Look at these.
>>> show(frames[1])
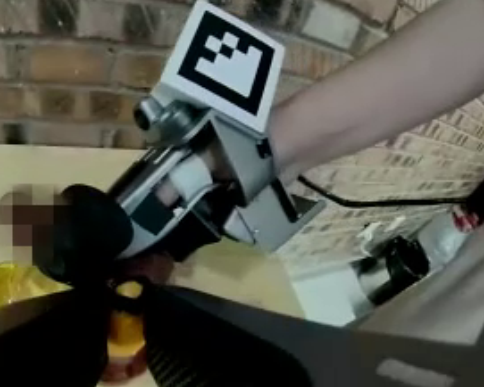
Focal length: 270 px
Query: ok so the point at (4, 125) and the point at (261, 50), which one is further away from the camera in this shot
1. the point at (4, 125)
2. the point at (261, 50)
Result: 1. the point at (4, 125)
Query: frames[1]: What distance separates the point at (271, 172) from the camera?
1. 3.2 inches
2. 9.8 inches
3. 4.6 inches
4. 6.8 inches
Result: 4. 6.8 inches
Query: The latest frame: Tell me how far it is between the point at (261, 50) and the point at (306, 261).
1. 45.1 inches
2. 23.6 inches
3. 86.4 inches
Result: 1. 45.1 inches
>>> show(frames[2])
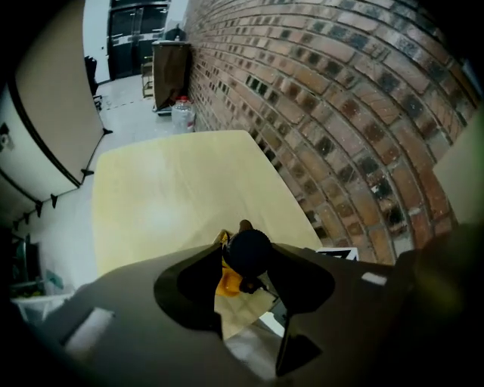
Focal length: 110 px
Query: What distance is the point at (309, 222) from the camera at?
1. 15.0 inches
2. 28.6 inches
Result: 1. 15.0 inches
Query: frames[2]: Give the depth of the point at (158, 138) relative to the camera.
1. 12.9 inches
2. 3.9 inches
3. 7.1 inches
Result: 1. 12.9 inches
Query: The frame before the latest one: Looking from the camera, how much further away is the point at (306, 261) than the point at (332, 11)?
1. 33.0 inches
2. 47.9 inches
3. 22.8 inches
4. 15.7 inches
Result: 1. 33.0 inches
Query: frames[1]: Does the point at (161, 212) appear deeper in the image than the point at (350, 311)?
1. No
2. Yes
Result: 1. No
